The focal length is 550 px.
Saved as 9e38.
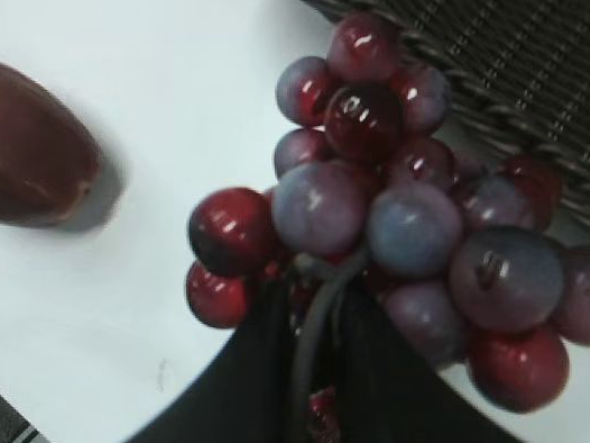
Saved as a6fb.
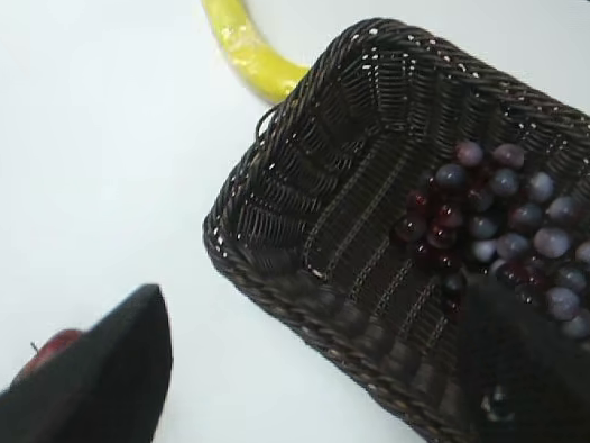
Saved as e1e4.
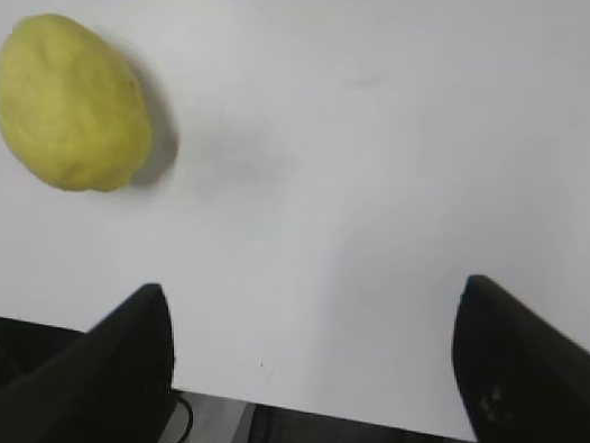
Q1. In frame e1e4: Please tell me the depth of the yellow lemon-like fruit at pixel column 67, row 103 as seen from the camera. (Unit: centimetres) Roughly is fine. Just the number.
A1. 21

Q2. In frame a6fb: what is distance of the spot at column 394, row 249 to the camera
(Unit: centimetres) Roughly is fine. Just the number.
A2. 39

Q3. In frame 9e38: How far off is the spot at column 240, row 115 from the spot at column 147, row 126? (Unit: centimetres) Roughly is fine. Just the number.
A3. 5

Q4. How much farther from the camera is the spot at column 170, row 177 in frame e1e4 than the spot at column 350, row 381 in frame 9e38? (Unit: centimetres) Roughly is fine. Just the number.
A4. 18

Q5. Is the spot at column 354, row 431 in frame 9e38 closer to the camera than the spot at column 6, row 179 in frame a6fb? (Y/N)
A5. Y

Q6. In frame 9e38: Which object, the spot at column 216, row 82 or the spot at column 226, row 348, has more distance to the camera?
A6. spot at column 216, row 82

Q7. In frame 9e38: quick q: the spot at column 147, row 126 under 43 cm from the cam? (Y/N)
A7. Y

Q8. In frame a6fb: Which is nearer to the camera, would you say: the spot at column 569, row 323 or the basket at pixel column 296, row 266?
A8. spot at column 569, row 323

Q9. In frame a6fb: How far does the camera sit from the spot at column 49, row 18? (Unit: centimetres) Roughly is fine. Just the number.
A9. 53

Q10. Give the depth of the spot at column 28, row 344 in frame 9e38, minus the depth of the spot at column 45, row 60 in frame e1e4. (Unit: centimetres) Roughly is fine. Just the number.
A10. 9

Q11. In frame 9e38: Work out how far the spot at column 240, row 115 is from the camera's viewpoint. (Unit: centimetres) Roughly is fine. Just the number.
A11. 29

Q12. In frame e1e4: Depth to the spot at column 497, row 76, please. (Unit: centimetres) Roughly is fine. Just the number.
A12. 26

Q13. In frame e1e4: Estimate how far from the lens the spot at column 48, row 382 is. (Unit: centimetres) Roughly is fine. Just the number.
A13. 8

